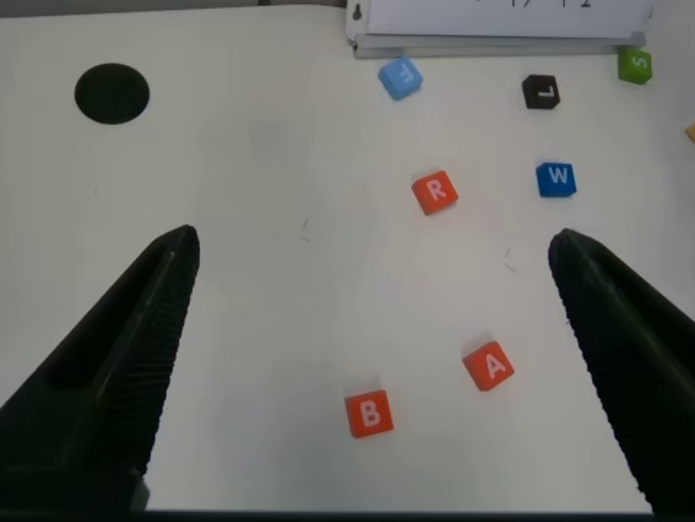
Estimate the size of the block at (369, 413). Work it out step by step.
True size: about 3.0 cm
Edges: (349, 418), (389, 409)
Size in the image = sqrt((389 - 349)^2 + (418 - 409)^2) = 41 px
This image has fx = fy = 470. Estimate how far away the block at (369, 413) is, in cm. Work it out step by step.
Distance = focal length * true size / size in the image = 470 * 3.0 / 41 = 34.4 cm
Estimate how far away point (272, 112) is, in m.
0.413
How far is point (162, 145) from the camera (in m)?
0.386
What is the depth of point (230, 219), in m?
0.381
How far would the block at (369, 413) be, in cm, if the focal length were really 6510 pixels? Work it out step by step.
Distance = focal length * true size / size in the image = 6510 * 3.0 / 41 = 476.3 cm
